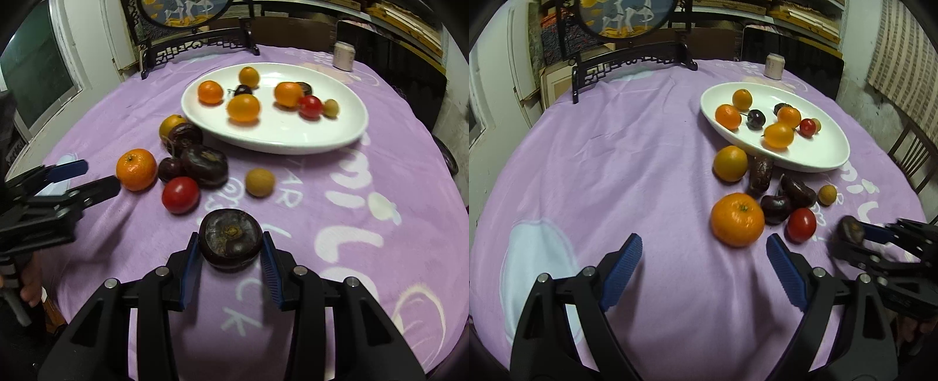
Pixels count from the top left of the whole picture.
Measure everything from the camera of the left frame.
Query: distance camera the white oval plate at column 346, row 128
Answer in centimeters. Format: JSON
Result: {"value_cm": 18.0}
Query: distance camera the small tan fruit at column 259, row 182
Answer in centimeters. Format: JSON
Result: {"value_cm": 14.4}
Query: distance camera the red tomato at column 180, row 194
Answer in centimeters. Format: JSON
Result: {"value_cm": 13.9}
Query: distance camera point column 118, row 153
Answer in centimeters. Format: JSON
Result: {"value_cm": 21.0}
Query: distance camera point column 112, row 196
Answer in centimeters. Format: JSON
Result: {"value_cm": 12.9}
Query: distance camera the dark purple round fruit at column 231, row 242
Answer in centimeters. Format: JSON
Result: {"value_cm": 10.6}
